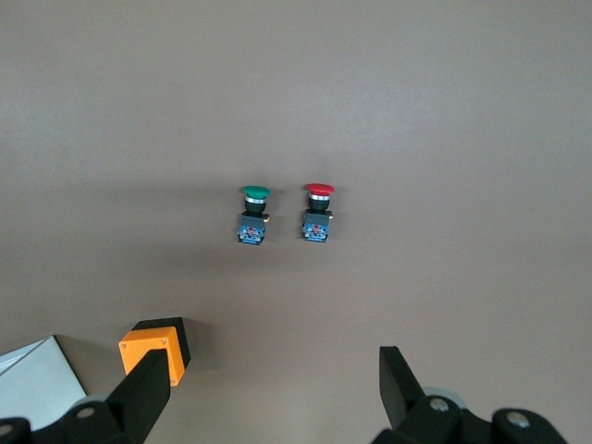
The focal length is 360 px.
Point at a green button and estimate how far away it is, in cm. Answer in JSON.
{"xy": [255, 191], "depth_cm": 49.0}
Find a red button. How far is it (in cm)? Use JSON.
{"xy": [317, 189], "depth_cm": 48.6}
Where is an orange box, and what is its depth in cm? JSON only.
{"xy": [136, 342], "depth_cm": 50.0}
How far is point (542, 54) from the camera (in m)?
0.466
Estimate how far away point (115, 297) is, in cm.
55.2
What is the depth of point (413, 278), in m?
0.538
